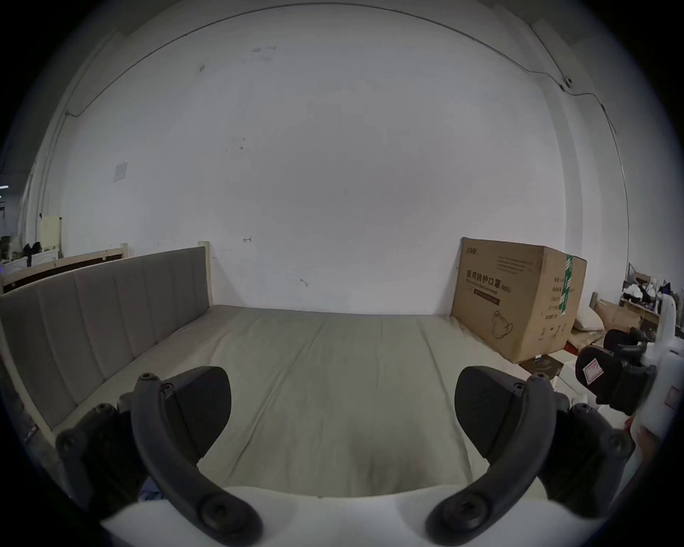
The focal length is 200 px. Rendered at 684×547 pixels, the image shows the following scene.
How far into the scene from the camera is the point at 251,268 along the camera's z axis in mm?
1073

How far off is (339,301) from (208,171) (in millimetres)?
1119

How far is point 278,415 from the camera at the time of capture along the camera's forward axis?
0.404 m

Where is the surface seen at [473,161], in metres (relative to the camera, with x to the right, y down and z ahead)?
(0.838, -0.725, 0.985)

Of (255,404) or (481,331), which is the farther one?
(481,331)

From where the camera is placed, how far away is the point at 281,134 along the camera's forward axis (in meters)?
0.928

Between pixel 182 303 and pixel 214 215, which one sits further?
pixel 214 215

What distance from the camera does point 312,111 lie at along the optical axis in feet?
2.960

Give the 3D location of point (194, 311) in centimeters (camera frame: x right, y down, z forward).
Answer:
(-77.4, 19.5, 86.7)

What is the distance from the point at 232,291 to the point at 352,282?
711 millimetres

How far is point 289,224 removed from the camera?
40.88 inches

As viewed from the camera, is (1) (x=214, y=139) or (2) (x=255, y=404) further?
(1) (x=214, y=139)

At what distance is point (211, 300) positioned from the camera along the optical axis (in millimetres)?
1076

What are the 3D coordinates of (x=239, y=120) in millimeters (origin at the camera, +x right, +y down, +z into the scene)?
(-622, -932, 884)

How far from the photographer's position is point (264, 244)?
1052mm

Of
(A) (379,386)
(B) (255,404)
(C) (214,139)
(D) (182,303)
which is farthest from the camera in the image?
(C) (214,139)

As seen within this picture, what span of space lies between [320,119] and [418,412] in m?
1.363

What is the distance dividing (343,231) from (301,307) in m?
0.488

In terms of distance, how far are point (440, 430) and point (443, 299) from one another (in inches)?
36.68

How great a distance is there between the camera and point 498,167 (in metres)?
0.991

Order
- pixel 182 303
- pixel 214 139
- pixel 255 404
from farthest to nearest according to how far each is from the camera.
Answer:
1. pixel 214 139
2. pixel 182 303
3. pixel 255 404

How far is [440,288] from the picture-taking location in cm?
115.6

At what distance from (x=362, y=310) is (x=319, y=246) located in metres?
0.439
